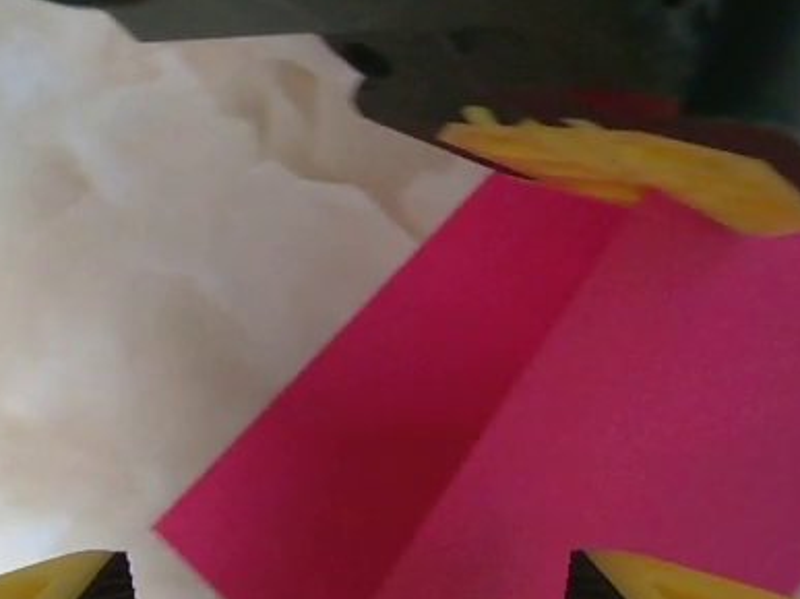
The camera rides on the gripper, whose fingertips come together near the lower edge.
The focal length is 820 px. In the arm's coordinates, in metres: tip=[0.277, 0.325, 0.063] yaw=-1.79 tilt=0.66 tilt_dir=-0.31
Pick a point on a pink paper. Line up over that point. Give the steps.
Pink paper: pixel (309, 511)
Where the gripper would land: (329, 541)
Offset right in the picture ≈ -0.004 m
Offset up in the picture ≈ 0.005 m
Picture right, in the arm's axes = (cos(yaw), sin(yaw)) = (cos(-1.79), sin(-1.79)) = (-0.217, -0.976)
Picture up, in the arm's axes = (-sin(yaw), cos(yaw)) = (0.976, -0.217)
Move = offset right * picture right + offset up * picture up = -0.004 * (-0.217, -0.976) + 0.005 * (0.976, -0.217) = (0.006, 0.003) m
Goal = tip + move = (0.277, 0.325) + (0.006, 0.003) = (0.283, 0.328) m
Distance to move = sqrt(0.006^2 + 0.003^2) = 0.007 m
Already lined up (within 0.02 m)? 0.007 < 0.02, so yes
